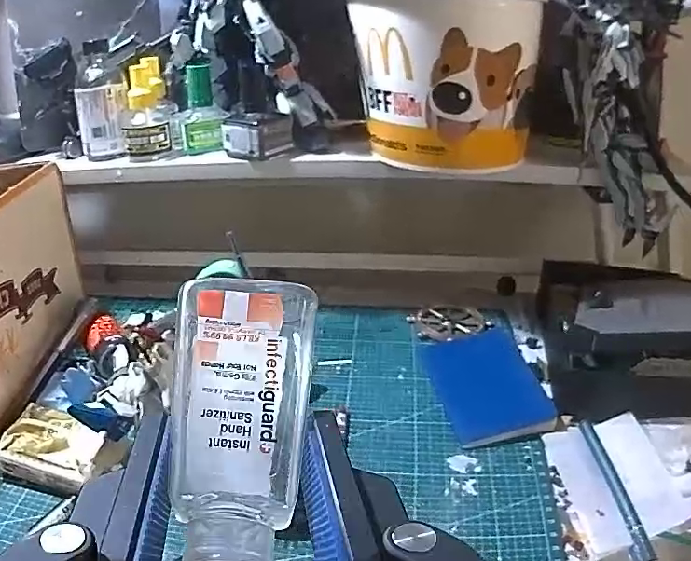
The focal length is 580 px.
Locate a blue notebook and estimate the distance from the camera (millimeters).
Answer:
[486, 388], 407 millimeters

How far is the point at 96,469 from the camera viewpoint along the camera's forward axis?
32.1 cm

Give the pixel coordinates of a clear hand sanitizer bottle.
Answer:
(246, 403)

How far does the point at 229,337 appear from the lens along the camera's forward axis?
0.12 meters

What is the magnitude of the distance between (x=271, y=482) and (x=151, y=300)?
45.9cm

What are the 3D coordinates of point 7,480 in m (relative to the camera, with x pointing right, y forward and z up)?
(-0.221, 0.320, -0.137)

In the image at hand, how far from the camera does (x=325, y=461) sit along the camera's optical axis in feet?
0.33

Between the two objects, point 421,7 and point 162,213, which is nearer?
point 421,7

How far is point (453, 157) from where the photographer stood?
0.41 meters

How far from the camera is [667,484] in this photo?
0.32 meters

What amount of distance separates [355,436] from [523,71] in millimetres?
282

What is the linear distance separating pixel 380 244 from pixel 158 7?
0.35 metres

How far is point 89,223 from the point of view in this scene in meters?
0.60

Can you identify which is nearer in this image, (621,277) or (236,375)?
(236,375)

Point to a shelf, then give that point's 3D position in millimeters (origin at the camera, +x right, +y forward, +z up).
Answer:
[332,165], at (-9, 454, 92)

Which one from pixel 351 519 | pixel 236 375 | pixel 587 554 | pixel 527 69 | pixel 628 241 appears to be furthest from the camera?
pixel 628 241

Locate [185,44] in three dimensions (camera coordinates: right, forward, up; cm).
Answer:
(-13.2, 45.5, 20.6)

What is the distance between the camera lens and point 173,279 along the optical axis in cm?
57.3

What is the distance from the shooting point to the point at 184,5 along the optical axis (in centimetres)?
49.6
